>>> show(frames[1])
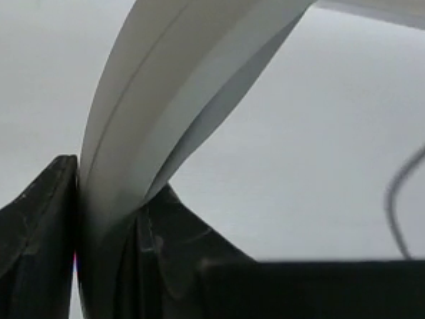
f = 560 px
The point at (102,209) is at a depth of 10.9 centimetres.
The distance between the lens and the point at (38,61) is 52.7 centimetres.
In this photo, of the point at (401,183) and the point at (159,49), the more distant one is the point at (401,183).
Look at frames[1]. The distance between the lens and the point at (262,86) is 64.7 centimetres.
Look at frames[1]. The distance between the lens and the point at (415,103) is 75.3 centimetres.
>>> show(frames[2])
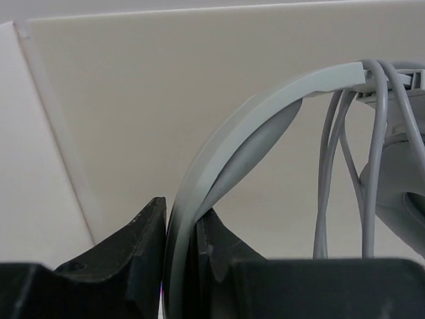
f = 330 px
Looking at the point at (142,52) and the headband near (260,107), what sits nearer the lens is the headband near (260,107).
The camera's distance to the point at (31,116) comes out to 52.9 centimetres.
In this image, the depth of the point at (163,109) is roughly 48.4 centimetres.
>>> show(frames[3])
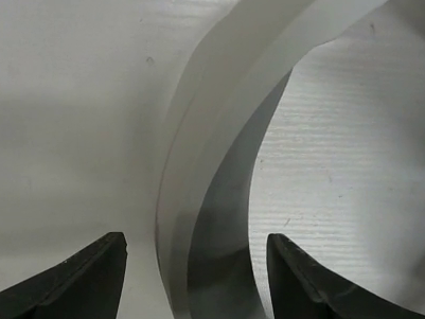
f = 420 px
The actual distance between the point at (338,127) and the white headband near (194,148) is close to 8.8 centimetres.
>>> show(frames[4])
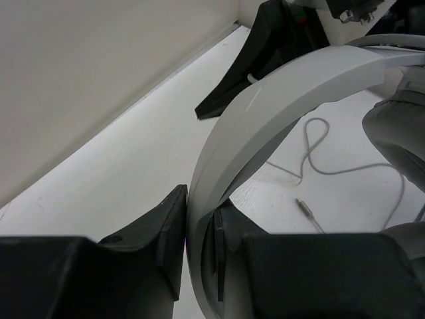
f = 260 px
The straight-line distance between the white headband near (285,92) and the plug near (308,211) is 51.6 centimetres.
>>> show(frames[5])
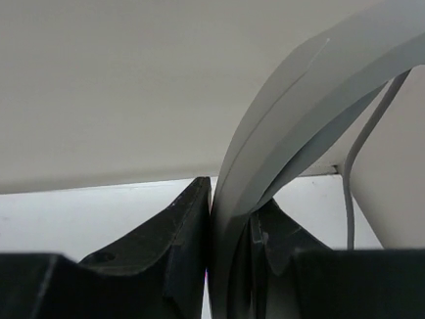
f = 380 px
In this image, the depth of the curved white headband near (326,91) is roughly 8.9 centimetres.
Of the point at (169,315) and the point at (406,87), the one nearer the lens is the point at (169,315).
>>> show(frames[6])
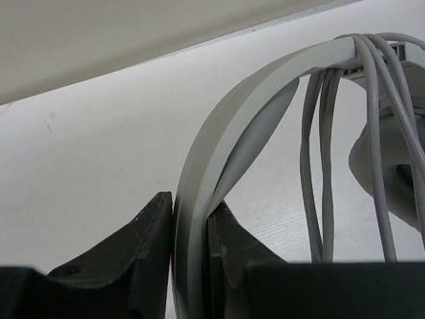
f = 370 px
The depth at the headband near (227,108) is 13.6 centimetres.
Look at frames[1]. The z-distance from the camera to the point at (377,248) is 66.3 centimetres.
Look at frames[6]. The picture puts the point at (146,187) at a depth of 52.4 centimetres.
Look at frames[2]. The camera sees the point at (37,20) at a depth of 45.6 centimetres.
